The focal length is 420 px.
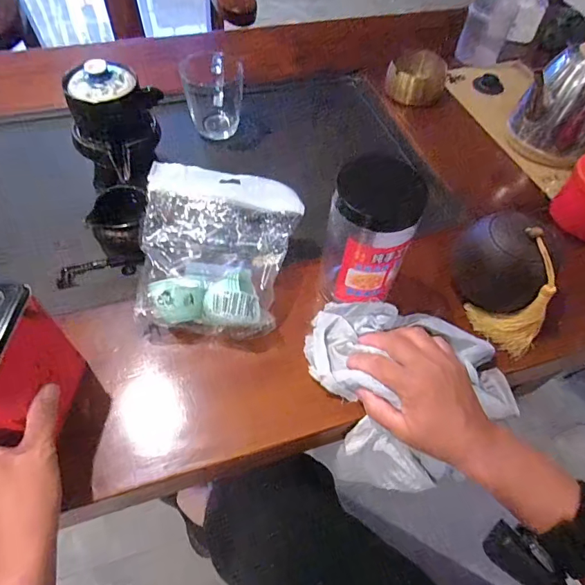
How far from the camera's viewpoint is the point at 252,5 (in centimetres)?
109.0

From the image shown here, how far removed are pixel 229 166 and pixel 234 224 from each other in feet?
0.653

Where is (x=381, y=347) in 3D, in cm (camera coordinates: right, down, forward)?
(8.8, 5.5, 41.8)

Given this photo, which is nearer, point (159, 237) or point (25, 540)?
point (25, 540)

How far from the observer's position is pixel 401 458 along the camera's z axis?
0.408 metres

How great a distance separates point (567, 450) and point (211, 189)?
1.272 m

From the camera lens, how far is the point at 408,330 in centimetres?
42.2

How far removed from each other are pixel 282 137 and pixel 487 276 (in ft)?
1.273

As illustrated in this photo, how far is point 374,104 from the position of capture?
728 mm

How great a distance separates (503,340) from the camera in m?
0.465

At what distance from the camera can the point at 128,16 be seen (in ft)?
4.413

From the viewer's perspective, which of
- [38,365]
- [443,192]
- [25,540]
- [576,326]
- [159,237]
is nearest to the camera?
[25,540]

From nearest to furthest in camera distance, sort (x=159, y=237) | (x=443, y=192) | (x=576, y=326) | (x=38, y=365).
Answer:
1. (x=38, y=365)
2. (x=159, y=237)
3. (x=443, y=192)
4. (x=576, y=326)

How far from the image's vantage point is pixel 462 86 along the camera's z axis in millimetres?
780

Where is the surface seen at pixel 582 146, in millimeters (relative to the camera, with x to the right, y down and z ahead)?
(435, -218, 632)

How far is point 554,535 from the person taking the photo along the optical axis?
335mm

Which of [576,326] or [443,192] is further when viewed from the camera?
[576,326]

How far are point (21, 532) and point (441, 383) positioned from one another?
13.38 inches

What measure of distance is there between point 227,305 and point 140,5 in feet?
4.493

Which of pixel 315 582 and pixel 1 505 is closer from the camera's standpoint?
pixel 1 505

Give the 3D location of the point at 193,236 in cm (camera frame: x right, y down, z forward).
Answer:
(-11.0, -6.3, 46.8)

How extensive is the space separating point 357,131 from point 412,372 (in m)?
0.455

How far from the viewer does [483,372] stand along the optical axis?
436mm
